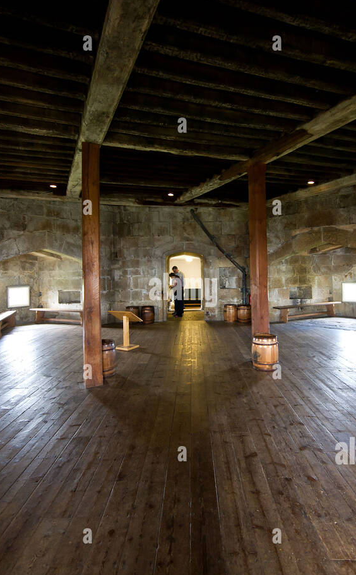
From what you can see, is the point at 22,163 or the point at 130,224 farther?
the point at 130,224

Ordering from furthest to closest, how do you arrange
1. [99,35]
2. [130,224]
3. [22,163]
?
1. [130,224]
2. [22,163]
3. [99,35]

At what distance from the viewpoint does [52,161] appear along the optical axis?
6.29m

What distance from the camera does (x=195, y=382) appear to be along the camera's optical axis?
4.53 m

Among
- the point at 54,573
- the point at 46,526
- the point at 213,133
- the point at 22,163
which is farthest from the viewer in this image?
the point at 22,163

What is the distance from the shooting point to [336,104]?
13.8ft

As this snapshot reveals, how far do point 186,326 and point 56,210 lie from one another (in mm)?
4395

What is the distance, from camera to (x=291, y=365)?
539 centimetres

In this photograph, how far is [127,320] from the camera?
669 centimetres

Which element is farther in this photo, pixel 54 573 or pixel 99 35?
pixel 99 35

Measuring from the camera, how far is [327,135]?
5510mm

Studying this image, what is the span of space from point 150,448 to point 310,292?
10.6m

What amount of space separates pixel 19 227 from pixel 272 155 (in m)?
6.01

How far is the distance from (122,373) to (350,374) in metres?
3.15

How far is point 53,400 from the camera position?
399cm

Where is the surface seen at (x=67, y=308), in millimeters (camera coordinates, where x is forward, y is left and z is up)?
(11516, 3525, -709)

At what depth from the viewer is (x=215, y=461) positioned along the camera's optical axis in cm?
253

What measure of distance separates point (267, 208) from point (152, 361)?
5.59m

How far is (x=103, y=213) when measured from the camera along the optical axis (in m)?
10.1

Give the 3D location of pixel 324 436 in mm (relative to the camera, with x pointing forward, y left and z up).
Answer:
(2895, -1222, -1246)

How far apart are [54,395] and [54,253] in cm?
596

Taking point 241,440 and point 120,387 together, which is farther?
point 120,387

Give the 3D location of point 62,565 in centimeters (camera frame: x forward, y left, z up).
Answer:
(160, 55, -132)
